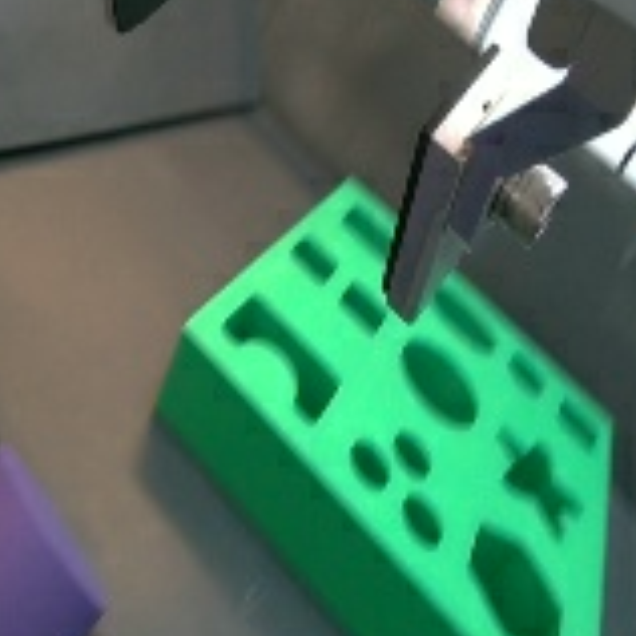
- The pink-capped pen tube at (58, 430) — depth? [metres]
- I can't see the pink-capped pen tube here.
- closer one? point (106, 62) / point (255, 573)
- Point (255, 573)
